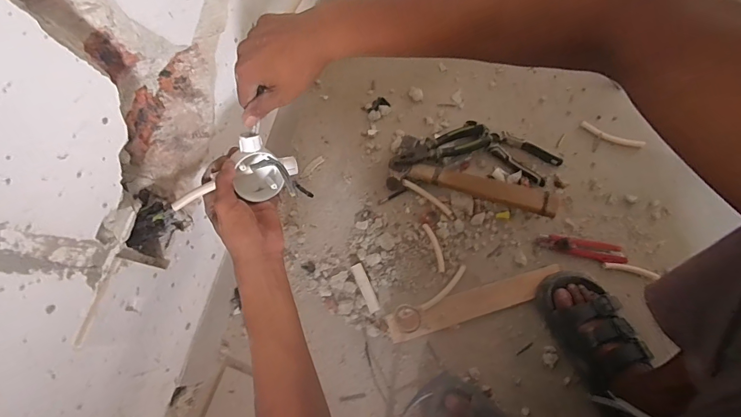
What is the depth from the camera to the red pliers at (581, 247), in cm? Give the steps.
Edge pixels: (535, 239), (628, 260)
Real size across the line of sight ≈ 17.0 cm
Size in pixels = √((628 - 535)² + (260 - 239)²) = 95 px
Focal length ≈ 380 px
Depth = focal length · real size / size in pixels = 380 · 17.0 / 95 = 68.0 cm
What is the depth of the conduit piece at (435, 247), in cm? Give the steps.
Edge pixels: (426, 223), (444, 272)
Real size across the line of sight ≈ 9.4 cm
Size in pixels = √((444 - 426)² + (272 - 223)²) = 52 px
Depth = focal length · real size / size in pixels = 380 · 9.4 / 52 = 68.7 cm
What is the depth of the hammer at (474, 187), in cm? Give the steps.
Edge pixels: (392, 163), (559, 206)
Real size across the line of sight ≈ 31.8 cm
Size in pixels = √((559 - 392)² + (206 - 163)²) = 172 px
Depth = focal length · real size / size in pixels = 380 · 31.8 / 172 = 70.3 cm
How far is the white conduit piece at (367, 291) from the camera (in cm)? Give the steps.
Edge pixels: (355, 264), (376, 313)
Real size across the line of sight ≈ 9.4 cm
Size in pixels = √((376 - 355)² + (313 - 264)²) = 53 px
Depth = focal length · real size / size in pixels = 380 · 9.4 / 53 = 67.4 cm
